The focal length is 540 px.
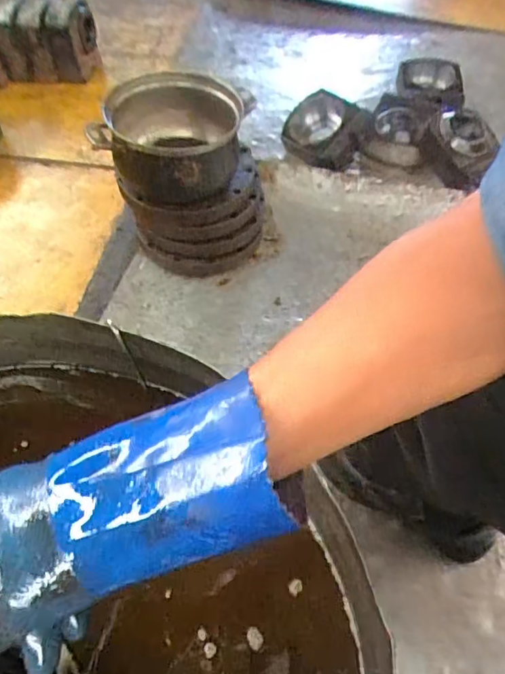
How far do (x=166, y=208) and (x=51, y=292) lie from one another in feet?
1.06

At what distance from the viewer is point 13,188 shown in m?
1.36

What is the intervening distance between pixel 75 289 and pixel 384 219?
0.70 metres

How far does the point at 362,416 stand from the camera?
0.911ft

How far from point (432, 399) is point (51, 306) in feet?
3.13

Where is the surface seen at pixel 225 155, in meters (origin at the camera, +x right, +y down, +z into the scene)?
(-0.049, -0.320, 0.950)

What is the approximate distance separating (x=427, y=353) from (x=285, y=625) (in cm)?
27.6

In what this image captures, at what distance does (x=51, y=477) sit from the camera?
0.26 meters

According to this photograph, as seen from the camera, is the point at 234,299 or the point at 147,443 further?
the point at 234,299

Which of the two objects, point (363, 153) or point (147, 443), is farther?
point (363, 153)

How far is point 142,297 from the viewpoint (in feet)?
3.48

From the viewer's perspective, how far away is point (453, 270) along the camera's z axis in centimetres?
27.1

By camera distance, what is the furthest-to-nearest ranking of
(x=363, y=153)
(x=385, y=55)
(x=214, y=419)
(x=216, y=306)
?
(x=385, y=55) > (x=363, y=153) > (x=216, y=306) > (x=214, y=419)

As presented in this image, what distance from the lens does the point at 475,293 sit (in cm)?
26.6

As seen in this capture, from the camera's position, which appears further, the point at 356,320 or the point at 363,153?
the point at 363,153

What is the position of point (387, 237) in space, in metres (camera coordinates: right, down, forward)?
(0.309, -0.227, 1.226)

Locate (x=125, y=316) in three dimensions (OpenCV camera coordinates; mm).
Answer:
(-233, -37, 986)

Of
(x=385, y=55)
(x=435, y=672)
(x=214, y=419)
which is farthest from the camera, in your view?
(x=385, y=55)

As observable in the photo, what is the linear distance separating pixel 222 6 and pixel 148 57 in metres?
1.02

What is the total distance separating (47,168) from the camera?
1435 mm

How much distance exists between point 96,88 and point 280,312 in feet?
3.39

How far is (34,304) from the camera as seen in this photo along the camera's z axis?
1.08 meters

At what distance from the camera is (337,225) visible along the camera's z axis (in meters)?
1.22
